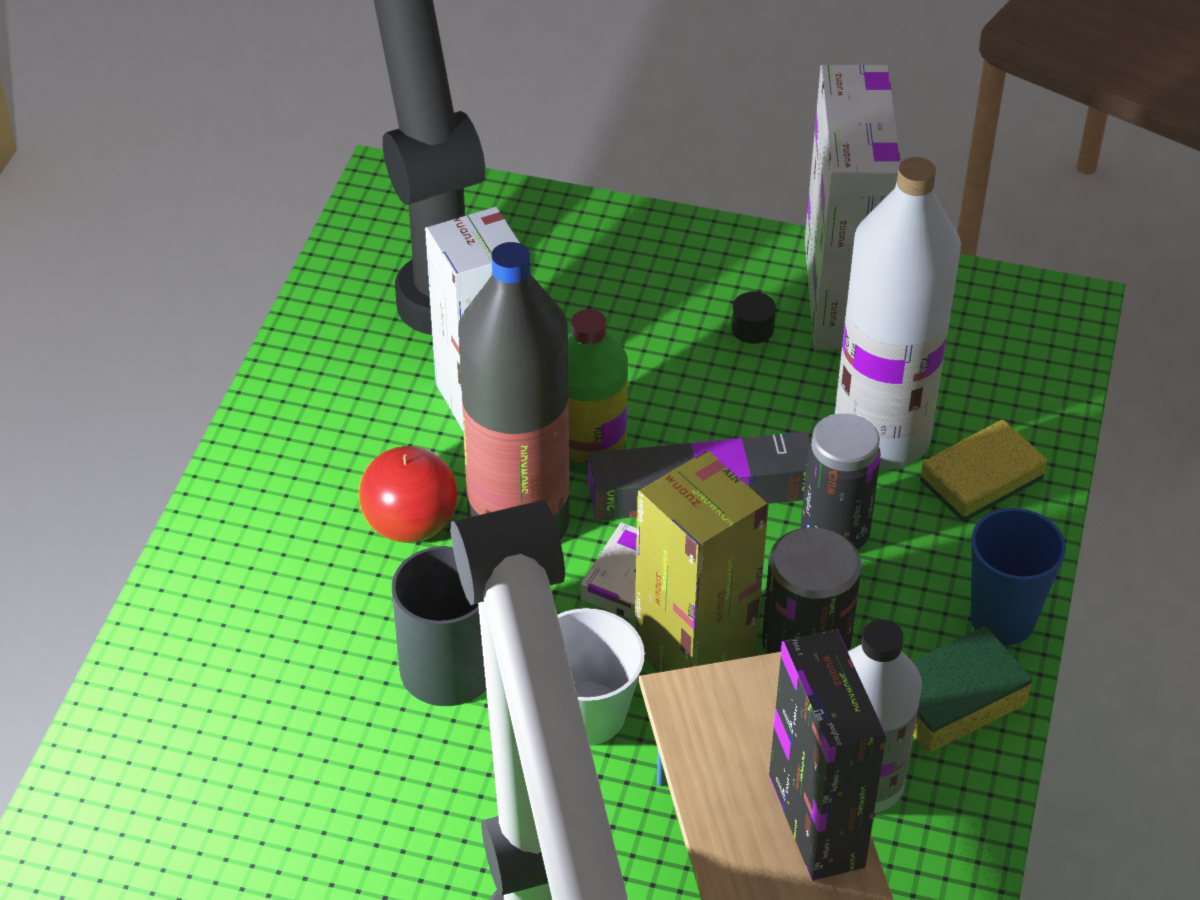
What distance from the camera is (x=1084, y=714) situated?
2668 millimetres

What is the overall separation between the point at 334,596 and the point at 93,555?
91.3cm

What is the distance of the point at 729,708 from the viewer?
178.5 centimetres

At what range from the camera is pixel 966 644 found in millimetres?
1917

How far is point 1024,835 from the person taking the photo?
183.3 centimetres

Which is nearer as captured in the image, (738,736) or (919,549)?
(738,736)

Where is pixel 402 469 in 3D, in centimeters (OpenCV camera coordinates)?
(-16.7, 1.6, 198.7)

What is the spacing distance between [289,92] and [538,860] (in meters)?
1.986

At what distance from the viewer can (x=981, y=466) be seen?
206.3cm

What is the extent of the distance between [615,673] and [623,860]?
0.540 ft

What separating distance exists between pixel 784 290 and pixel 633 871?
66.7cm

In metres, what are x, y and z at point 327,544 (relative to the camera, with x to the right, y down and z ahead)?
(-0.235, 0.082, 2.032)

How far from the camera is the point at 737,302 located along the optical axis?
2.198 meters

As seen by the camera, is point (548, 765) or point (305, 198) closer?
point (548, 765)

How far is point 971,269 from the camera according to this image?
2.273 meters

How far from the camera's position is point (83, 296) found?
123.12 inches

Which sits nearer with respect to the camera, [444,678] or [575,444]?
[444,678]
